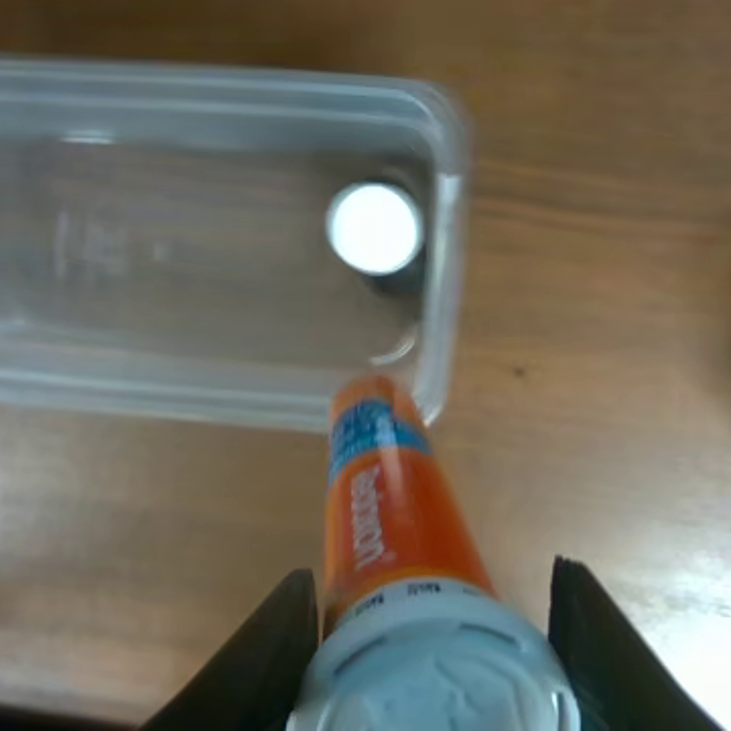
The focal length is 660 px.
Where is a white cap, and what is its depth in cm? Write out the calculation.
Position in the image: (376, 222)
Opposite edges: (327, 228), (421, 228)
Span in the image = 421 − 327 = 94 px
Physical span ≈ 3.3 cm
Depth = focal length × physical span ÷ span in the image = 660 × 3.3 ÷ 94 = 23.2 cm
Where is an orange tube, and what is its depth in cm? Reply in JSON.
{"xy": [399, 545], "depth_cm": 9.3}
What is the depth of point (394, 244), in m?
0.231
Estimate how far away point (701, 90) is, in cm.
32.4
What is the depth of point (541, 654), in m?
0.077
